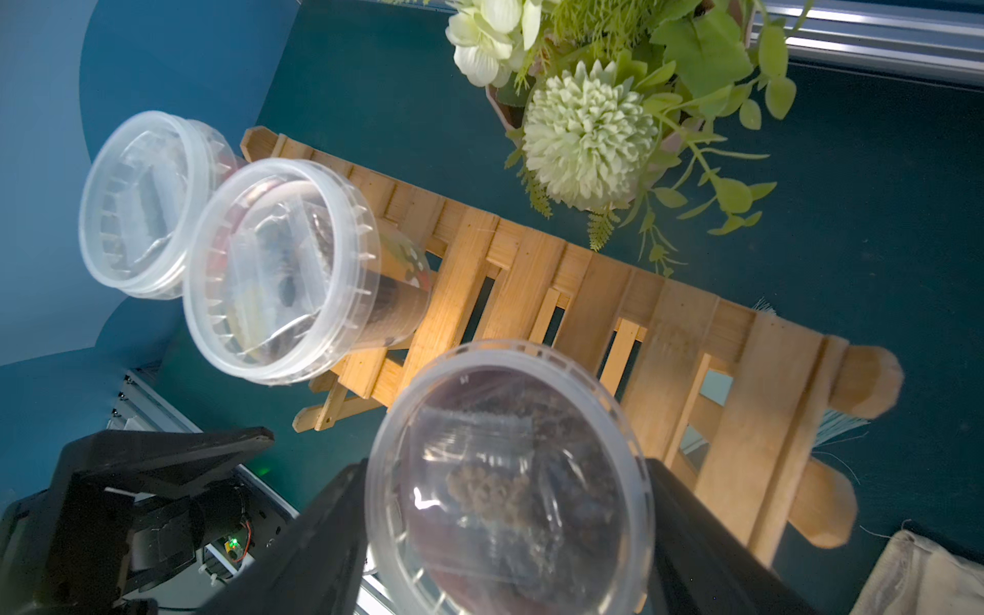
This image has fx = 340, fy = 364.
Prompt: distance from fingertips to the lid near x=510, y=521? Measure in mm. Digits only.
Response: 16

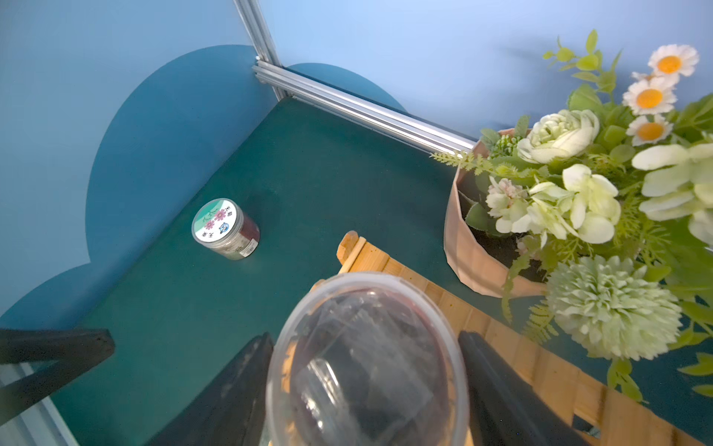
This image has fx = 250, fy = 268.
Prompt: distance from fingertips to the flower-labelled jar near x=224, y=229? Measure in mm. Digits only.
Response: 399

